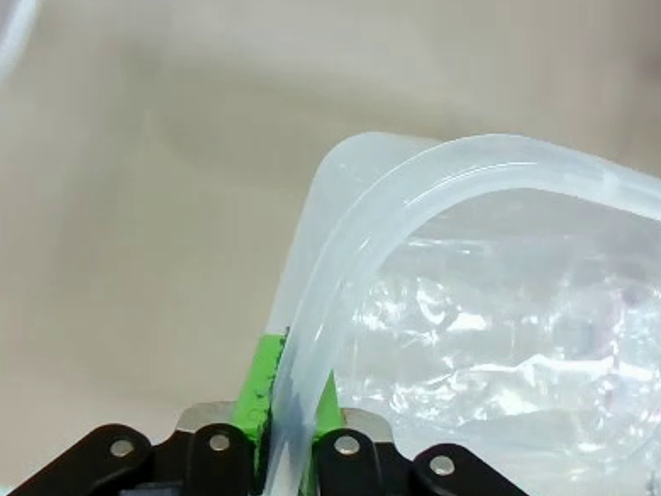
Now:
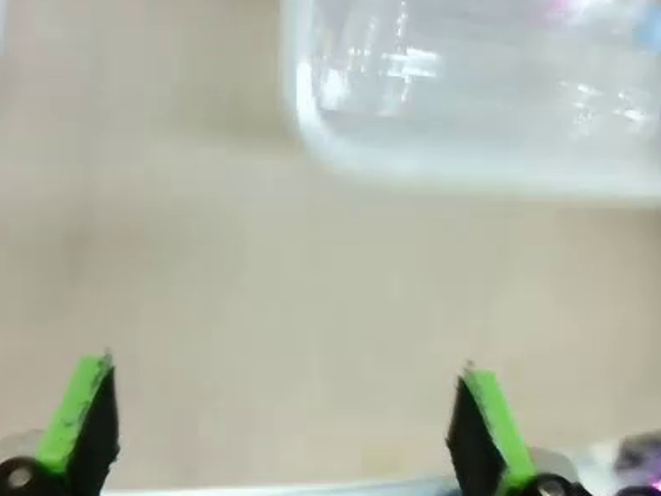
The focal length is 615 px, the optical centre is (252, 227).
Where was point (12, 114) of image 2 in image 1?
[56, 52]
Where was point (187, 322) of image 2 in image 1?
[211, 327]
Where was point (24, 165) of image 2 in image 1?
[59, 113]
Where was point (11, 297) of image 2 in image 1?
[15, 262]
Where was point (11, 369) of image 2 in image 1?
[1, 343]
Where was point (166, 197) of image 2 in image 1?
[217, 182]
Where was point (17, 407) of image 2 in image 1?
[1, 385]
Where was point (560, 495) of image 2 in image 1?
on the gripper
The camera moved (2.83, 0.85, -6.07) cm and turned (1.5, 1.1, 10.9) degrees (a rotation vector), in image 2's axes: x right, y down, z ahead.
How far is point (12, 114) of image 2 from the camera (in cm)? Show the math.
In image 1: (56, 52)
Lens distortion: too large to triangulate
Depth ≈ 39.1 cm
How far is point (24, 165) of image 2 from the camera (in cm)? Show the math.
In image 1: (59, 113)
Lens distortion: too large to triangulate
Depth ≈ 39.9 cm
